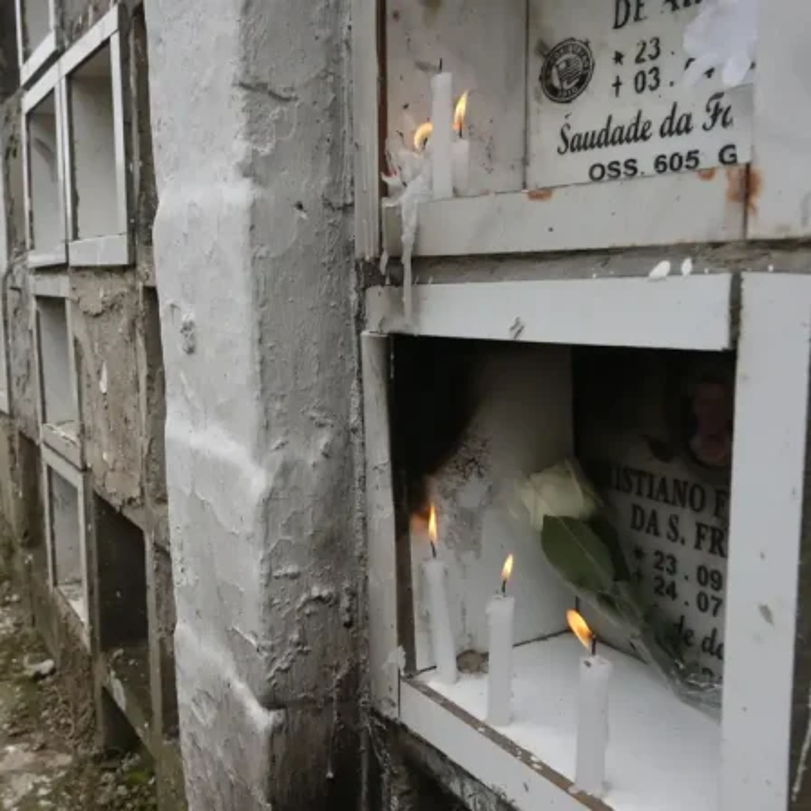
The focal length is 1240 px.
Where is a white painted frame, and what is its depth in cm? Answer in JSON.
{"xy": [62, 169], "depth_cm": 267.8}
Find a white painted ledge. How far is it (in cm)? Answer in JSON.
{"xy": [567, 312], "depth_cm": 118.6}
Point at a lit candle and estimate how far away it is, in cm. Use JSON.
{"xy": [591, 710], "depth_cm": 123.7}
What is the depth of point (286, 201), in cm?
147.1
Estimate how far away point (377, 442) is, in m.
1.511
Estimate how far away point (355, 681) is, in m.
1.589
